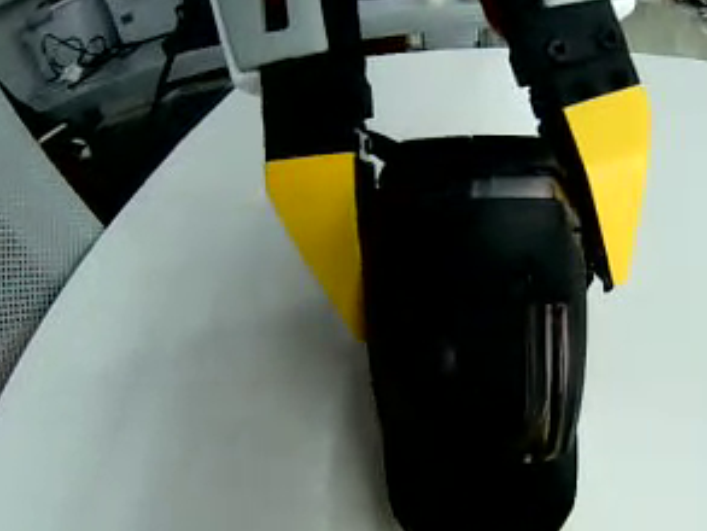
### Relative to the surface at 703,512, how far back does the surface at 326,331 sit? Answer in cm. Format: JSON
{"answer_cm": 8.7}

### Relative to the surface at 261,1, how far back does the surface at 244,488 sit? Answer in cm. Format: JSON
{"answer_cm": 3.8}

### Relative to the surface at 669,331, how far back does the surface at 640,42 sit? Answer in cm. Format: JSON
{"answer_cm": 306.5}

### Are the camera and the surface at 343,394 separated by more than 40 cm? Format: JSON
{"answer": false}

### What distance is there between the surface at 244,488 and the surface at 326,331? Answer in cm. Format: JSON
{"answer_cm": 6.9}

### Measure the surface at 261,1 to the surface at 703,512, straight line. Answer in cm. Format: JSON
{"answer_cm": 17.8}

